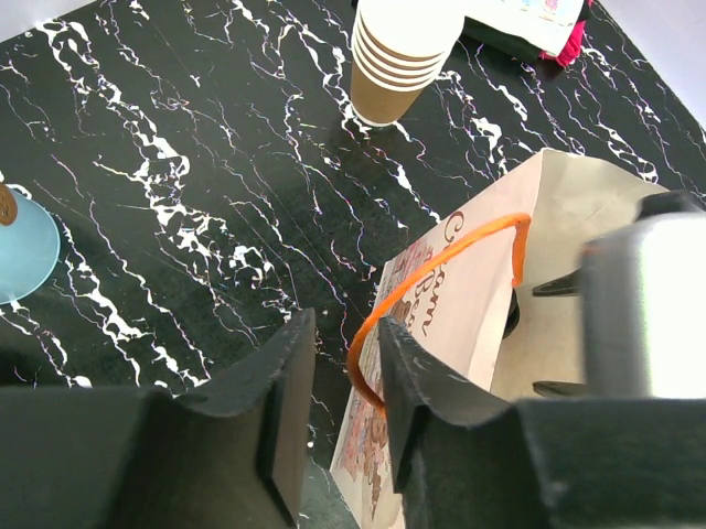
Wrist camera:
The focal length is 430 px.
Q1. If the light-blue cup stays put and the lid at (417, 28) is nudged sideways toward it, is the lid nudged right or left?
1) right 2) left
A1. 2

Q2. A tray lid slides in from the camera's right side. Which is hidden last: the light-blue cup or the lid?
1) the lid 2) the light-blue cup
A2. 2

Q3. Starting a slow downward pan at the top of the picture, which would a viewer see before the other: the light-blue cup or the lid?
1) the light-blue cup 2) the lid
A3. 2

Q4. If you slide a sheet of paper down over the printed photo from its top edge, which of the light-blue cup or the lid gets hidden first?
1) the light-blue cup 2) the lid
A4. 2

